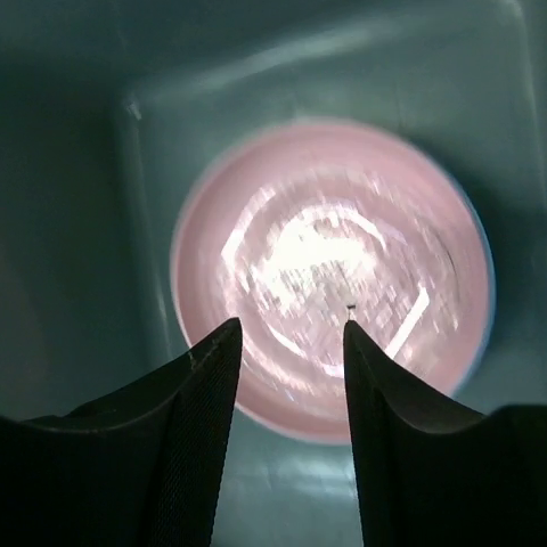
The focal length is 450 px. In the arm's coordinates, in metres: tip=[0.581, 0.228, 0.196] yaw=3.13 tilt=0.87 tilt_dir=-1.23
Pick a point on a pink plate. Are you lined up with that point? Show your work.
Pink plate: pixel (333, 228)
Going straight down, the gripper lands at: (385, 287)
Error right in the picture ~ -0.032 m
Error up in the picture ~ 0.036 m
Picture right, in the arm's axes = (cos(yaw), sin(yaw)) = (cos(3.13), sin(3.13)) = (-1.000, 0.012)
Picture up, in the arm's axes = (-sin(yaw), cos(yaw)) = (-0.012, -1.000)
Move = error right * picture right + error up * picture up = -0.032 * (-1.000, 0.012) + 0.036 * (-0.012, -1.000) = (0.032, -0.036) m
New position = tip + move = (0.581, 0.228) + (0.032, -0.036) = (0.613, 0.192) m
Length of the move = sqrt(0.032**2 + (-0.036)**2) = 0.048 m
Lined up (within 0.02 m)? 0.048 >= 0.02, so no
